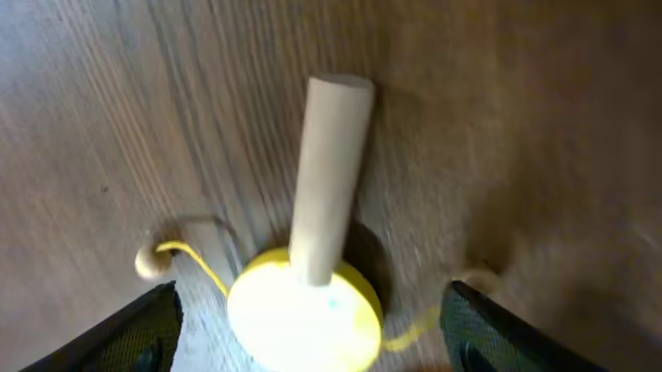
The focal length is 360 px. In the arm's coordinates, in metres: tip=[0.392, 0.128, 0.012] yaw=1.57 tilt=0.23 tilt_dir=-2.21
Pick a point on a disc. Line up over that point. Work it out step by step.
Disc: at (306, 327)
Where the gripper would land: (317, 281)
Gap right in the picture ≈ -0.004 m
Gap up in the picture ≈ -0.021 m
Picture right, in the arm's axes = (cos(yaw), sin(yaw)) = (cos(1.57), sin(1.57)) = (0.001, 1.000)
Picture up, in the arm's axes = (-sin(yaw), cos(yaw)) = (-1.000, 0.001)
Move = gap right · picture right + gap up · picture up = -0.004 · (0.001, 1.000) + (-0.021) · (-1.000, 0.001) = (0.021, -0.004) m
Goal = tip + move = (0.392, 0.128) + (0.021, -0.004) = (0.413, 0.124) m
Distance to move = √(0.021² + (-0.004)²) = 0.021 m
Lined up already (within 0.02 m)? 0.021 ≥ 0.02, so no
